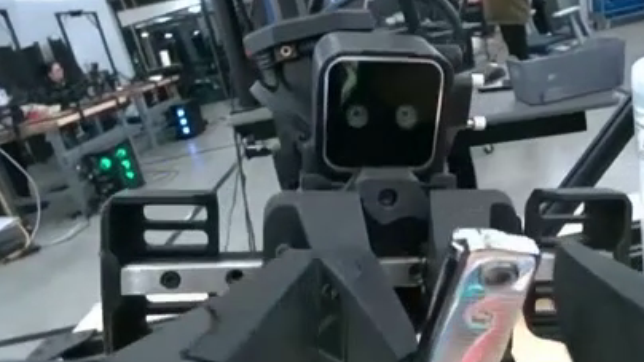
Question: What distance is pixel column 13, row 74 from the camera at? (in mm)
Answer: 4485 millimeters

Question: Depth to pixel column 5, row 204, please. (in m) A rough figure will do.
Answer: 4.17 meters

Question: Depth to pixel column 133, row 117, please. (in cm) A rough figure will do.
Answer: 556 centimeters

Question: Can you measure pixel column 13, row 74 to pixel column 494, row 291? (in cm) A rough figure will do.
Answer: 514 centimeters

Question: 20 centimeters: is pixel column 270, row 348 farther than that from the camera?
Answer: no

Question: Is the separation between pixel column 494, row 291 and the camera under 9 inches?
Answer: yes

